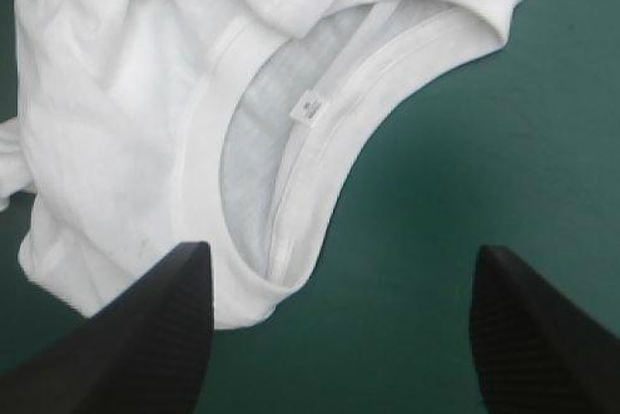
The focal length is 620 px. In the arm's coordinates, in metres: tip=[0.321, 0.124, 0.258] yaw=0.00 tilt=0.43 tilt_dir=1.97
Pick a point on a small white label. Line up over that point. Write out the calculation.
Small white label: at (313, 103)
Where the gripper would land: (400, 207)
Offset right in the image ≈ -0.041 m
Offset up in the image ≈ 0.048 m
Image right, in the arm's axes = (cos(yaw), sin(yaw)) = (cos(0.00), sin(0.00)) = (1.000, 0.000)
Image up, in the arm's axes = (-sin(yaw), cos(yaw)) = (0.000, 1.000)
Move = offset right · image right + offset up · image up = -0.041 · (1.000, 0.000) + 0.048 · (0.000, 1.000) = (-0.041, 0.048) m
Goal = tip + move = (0.321, 0.124) + (-0.041, 0.048) = (0.280, 0.172) m
Length of the move = √((-0.041)² + 0.048²) = 0.063 m
Lined up to begin with (within 0.02 m)? 0.063 ≥ 0.02, so no
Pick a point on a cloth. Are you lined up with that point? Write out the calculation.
Cloth: at (227, 21)
Where the gripper would land: (400, 207)
Offset right in the image ≈ -0.083 m
Offset up in the image ≈ 0.086 m
Image right, in the arm's axes = (cos(yaw), sin(yaw)) = (cos(0.00), sin(0.00)) = (1.000, 0.000)
Image up, in the arm's axes = (-sin(yaw), cos(yaw)) = (0.000, 1.000)
Move = offset right · image right + offset up · image up = -0.083 · (1.000, 0.000) + 0.086 · (0.000, 1.000) = (-0.083, 0.086) m
Goal = tip + move = (0.321, 0.124) + (-0.083, 0.086) = (0.238, 0.210) m
Length of the move = √((-0.083)² + 0.086²) = 0.120 m
Lined up (within 0.02 m)? 0.120 ≥ 0.02, so no
